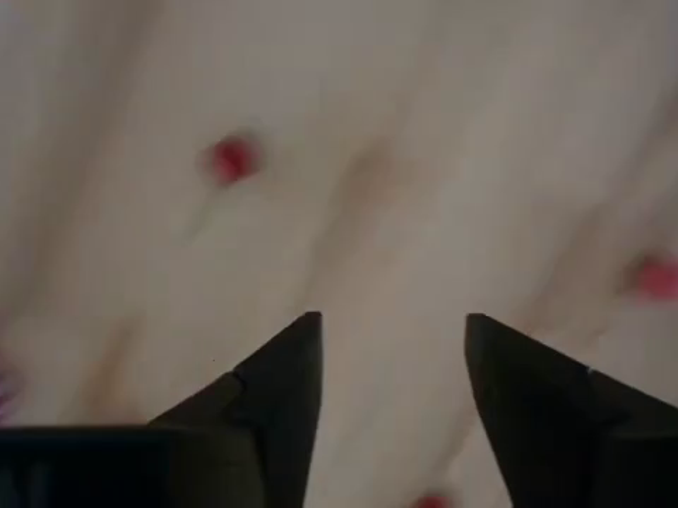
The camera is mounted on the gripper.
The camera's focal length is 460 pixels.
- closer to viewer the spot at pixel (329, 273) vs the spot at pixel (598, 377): The spot at pixel (598, 377)
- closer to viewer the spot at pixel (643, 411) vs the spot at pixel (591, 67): The spot at pixel (643, 411)
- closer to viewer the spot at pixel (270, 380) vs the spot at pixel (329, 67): The spot at pixel (270, 380)
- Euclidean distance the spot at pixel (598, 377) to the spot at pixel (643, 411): 1.1cm
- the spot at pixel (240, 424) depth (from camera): 5.9cm
